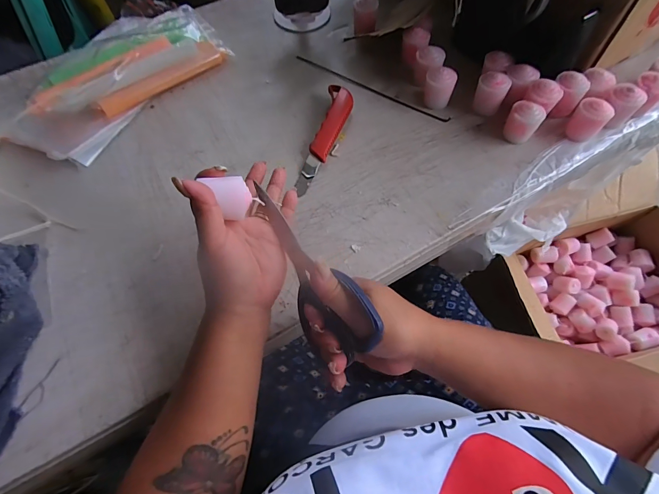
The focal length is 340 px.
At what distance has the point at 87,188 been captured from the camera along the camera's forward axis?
43.3 centimetres

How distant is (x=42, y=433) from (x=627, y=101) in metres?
0.71

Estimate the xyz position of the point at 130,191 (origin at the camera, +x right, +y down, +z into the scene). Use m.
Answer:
(-0.246, -0.069, 0.425)

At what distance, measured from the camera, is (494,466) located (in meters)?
0.20

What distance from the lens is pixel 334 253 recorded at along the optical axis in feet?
1.23

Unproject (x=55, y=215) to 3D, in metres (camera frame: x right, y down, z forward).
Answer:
(-0.332, -0.038, 0.416)

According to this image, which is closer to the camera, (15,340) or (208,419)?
(208,419)

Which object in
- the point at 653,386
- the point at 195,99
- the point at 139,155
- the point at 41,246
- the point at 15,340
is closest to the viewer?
the point at 653,386

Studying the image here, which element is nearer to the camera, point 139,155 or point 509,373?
point 509,373

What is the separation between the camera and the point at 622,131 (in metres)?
0.44

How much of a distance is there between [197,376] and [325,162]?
0.28 m

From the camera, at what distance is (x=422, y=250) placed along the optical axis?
0.38 m

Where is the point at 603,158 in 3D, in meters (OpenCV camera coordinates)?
(0.357, -0.116, 0.447)

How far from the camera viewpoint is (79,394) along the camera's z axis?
1.068ft

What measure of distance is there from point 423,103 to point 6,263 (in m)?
0.52

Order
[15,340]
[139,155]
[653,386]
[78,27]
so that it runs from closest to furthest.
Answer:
[653,386] → [15,340] → [139,155] → [78,27]

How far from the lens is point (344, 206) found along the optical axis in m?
0.41

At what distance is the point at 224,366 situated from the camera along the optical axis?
27.5cm

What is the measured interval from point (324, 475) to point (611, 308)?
2.704ft

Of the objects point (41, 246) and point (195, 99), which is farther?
point (195, 99)

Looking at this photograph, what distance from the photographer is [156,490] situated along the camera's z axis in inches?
9.89

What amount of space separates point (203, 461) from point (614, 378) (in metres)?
0.32

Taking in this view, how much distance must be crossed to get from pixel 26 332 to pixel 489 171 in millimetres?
531
